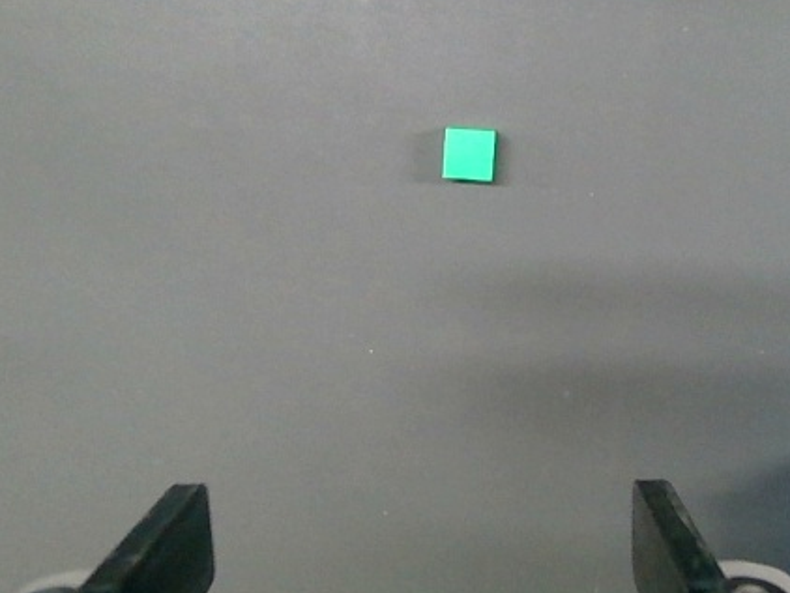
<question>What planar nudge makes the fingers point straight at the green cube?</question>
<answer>right: 1.0 cm / up: 10.6 cm</answer>
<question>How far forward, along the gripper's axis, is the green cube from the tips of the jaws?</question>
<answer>35.9 cm</answer>
